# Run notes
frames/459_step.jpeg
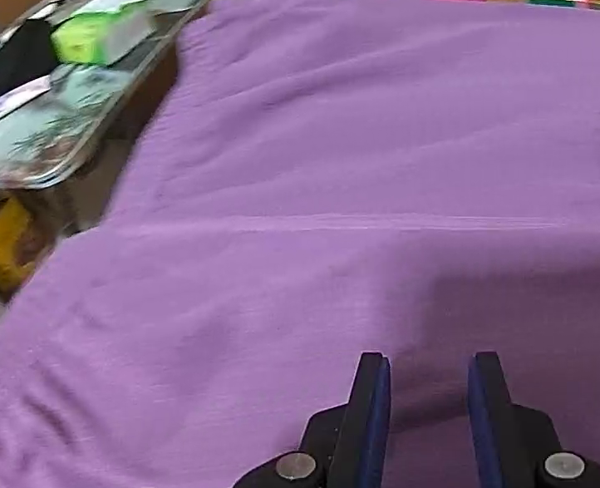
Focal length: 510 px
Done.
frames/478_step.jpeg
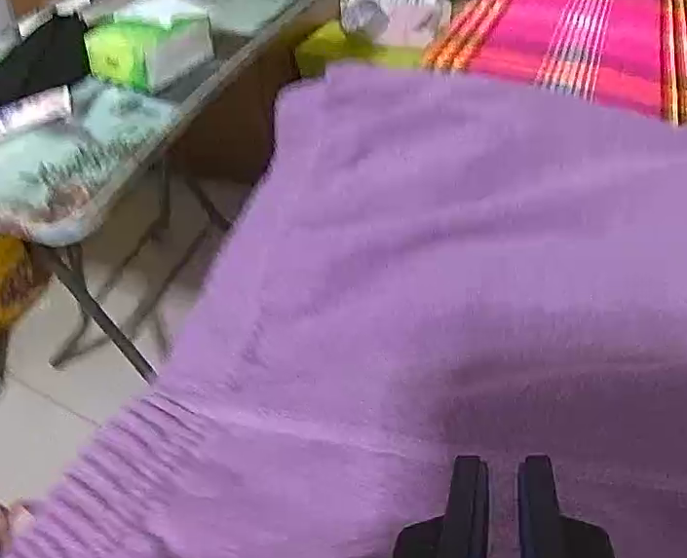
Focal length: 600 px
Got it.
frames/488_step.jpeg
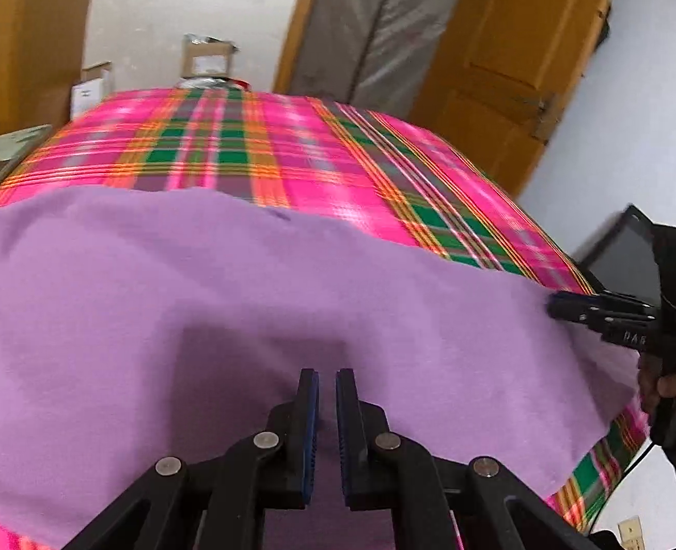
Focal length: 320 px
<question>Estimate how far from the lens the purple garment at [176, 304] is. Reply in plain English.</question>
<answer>Estimated at 5.3 in.</answer>
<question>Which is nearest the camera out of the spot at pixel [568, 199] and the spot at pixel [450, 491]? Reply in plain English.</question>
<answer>The spot at pixel [450, 491] is closer.</answer>
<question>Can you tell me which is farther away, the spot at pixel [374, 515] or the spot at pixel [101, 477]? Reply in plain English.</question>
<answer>Farther: the spot at pixel [374, 515]</answer>
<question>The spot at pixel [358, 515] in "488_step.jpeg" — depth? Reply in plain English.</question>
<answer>Approximately 3.8 in.</answer>
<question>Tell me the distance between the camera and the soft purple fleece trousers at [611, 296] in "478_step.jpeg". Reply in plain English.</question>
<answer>I'd say 7.4 in.</answer>
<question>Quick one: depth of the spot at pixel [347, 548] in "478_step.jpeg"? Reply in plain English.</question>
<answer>About 5.7 in.</answer>
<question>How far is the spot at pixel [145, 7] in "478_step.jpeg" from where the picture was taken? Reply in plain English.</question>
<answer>Somewhere near 25.5 in.</answer>
